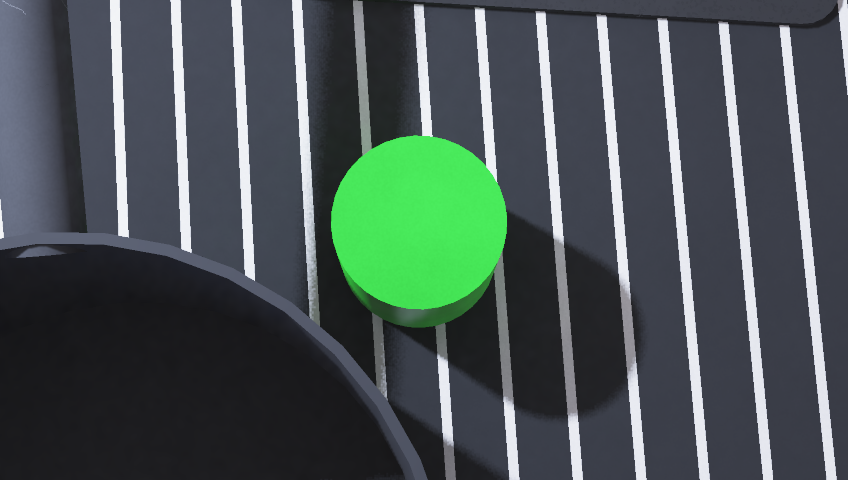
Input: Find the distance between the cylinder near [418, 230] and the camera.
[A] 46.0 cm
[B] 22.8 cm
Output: A
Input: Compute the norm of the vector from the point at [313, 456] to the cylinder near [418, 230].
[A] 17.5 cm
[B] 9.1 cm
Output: B
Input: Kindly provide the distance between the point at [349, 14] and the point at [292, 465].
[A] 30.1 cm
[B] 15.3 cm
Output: B
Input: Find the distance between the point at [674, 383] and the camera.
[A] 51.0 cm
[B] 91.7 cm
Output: A
